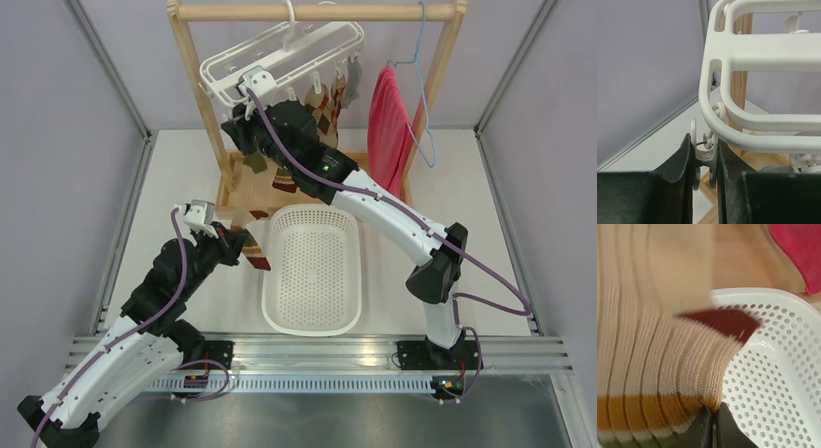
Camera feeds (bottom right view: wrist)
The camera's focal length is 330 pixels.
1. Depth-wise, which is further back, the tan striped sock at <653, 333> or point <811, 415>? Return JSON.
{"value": "point <811, 415>"}
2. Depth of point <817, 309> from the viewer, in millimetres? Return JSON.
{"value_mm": 529}
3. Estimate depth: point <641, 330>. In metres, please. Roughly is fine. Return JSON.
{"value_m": 0.15}
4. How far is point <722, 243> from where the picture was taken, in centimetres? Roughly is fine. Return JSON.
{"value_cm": 56}
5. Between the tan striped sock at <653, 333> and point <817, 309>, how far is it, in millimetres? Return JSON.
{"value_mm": 430}
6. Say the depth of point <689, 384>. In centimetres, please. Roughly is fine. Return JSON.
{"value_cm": 14}
